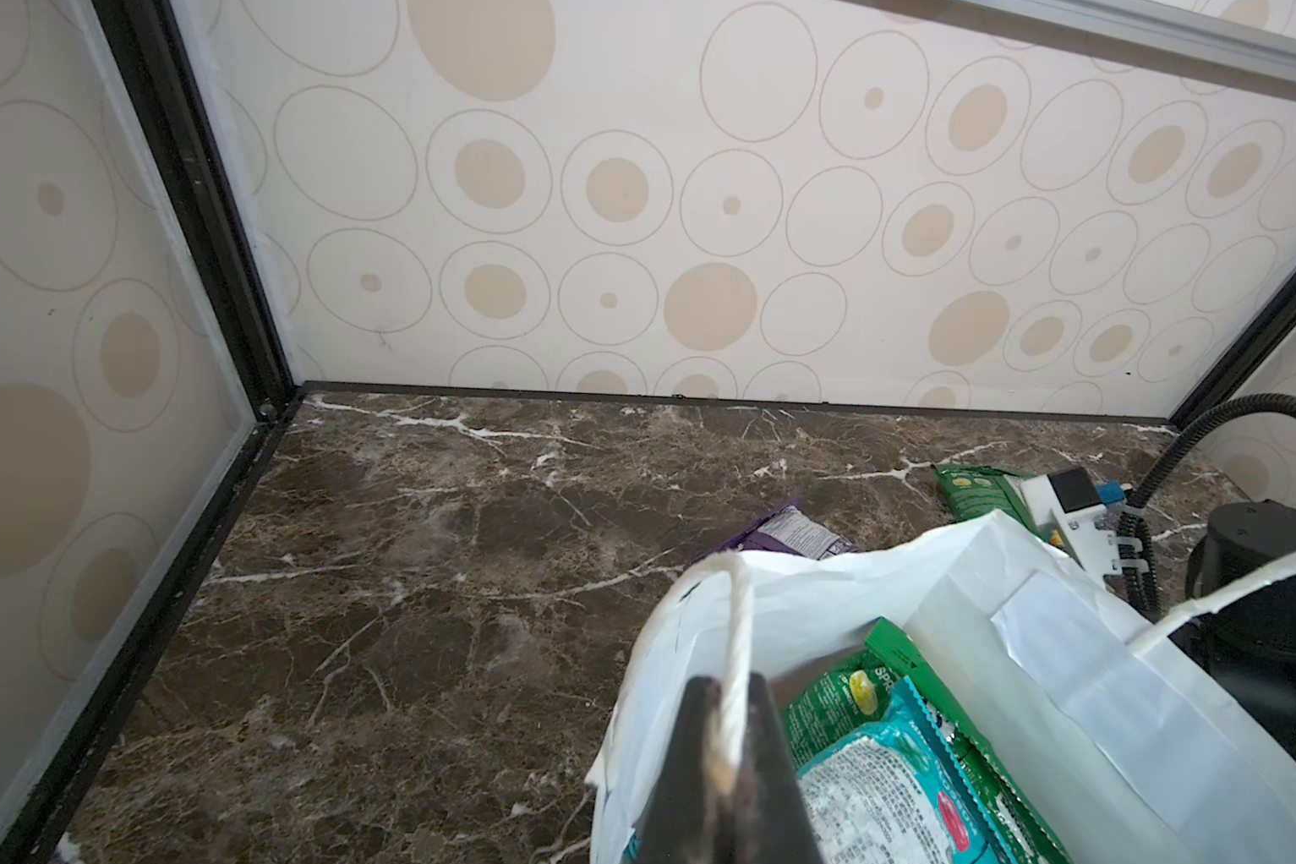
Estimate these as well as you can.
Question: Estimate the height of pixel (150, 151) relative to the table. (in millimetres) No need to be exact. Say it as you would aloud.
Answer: two hundred six millimetres

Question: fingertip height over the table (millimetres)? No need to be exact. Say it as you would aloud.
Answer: three hundred twenty millimetres

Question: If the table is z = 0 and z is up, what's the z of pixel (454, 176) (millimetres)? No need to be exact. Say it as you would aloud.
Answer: two hundred millimetres

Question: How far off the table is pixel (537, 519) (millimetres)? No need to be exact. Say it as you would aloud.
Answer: zero millimetres

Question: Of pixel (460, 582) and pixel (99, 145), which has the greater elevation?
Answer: pixel (99, 145)

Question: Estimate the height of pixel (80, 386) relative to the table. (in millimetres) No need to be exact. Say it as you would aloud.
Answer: one hundred eight millimetres

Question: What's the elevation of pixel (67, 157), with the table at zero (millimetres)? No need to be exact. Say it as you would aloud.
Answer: two hundred twenty-three millimetres

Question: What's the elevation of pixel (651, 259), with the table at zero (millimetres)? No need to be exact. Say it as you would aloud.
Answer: one hundred forty-two millimetres

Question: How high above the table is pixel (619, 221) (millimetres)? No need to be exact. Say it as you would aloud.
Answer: one hundred seventy-eight millimetres

